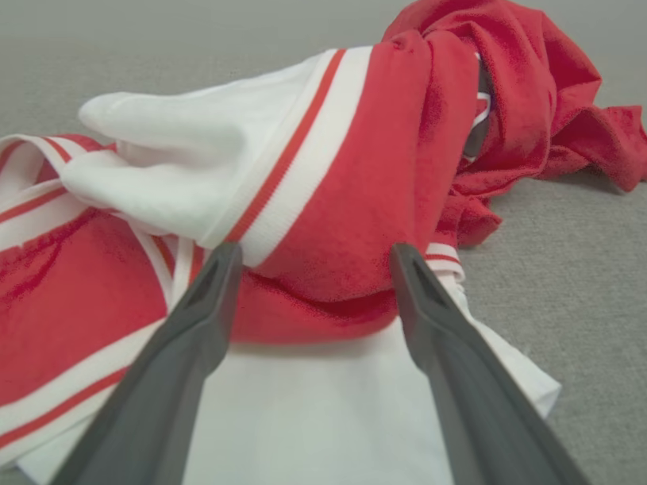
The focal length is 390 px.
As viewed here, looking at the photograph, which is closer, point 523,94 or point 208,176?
point 208,176

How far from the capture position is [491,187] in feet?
0.584

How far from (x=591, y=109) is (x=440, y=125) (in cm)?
11.0

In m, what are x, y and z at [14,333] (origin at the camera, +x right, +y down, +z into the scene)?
(-0.105, 0.031, 0.131)

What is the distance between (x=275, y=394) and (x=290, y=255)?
49 mm

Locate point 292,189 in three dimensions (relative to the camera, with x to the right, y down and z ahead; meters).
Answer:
(-0.009, -0.015, 0.110)

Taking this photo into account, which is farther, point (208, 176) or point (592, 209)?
point (592, 209)

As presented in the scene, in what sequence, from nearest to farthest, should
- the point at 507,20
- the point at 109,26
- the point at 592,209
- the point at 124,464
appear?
1. the point at 124,464
2. the point at 507,20
3. the point at 592,209
4. the point at 109,26

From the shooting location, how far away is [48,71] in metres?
0.274

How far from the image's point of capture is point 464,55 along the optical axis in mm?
147

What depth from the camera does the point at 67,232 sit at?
158 millimetres

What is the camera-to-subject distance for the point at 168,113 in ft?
0.423

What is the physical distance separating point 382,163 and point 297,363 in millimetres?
73

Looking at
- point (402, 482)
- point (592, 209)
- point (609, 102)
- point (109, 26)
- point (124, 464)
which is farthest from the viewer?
point (109, 26)

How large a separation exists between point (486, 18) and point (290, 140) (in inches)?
4.44

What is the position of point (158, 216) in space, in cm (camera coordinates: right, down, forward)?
(-5.1, -0.8, 12.0)

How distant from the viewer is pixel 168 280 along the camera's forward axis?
0.140 metres

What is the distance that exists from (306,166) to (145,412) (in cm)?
7.3

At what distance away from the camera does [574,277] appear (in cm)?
16.8

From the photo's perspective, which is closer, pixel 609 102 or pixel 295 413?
pixel 295 413

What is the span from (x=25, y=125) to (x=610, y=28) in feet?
2.893

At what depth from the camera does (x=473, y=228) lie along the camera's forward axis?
167mm

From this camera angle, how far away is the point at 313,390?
0.131 metres
